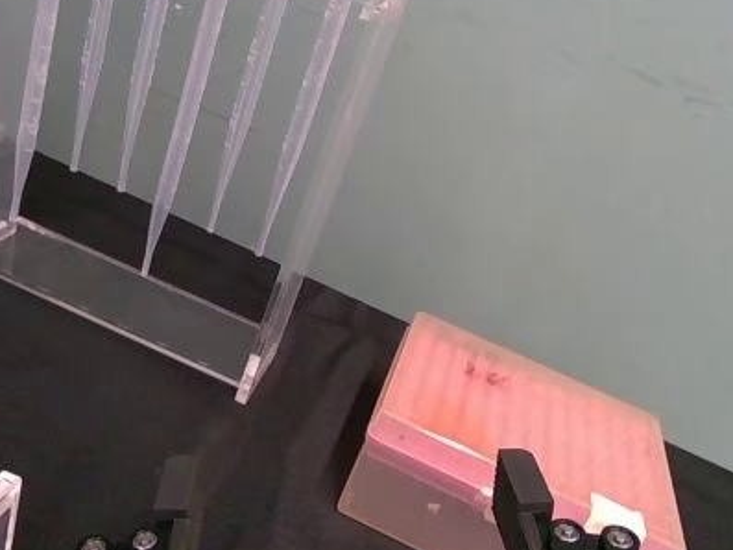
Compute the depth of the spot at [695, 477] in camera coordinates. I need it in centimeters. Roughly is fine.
40 centimeters from the camera.

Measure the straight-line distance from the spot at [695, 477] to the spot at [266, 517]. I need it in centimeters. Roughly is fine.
Around 24 centimeters, point to point.

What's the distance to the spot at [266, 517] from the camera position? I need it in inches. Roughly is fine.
It's roughly 11 inches from the lens.

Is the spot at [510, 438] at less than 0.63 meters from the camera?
yes

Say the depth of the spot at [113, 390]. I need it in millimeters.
The depth is 299 millimeters.

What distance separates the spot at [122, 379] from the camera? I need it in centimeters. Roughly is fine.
It's about 31 centimeters away.

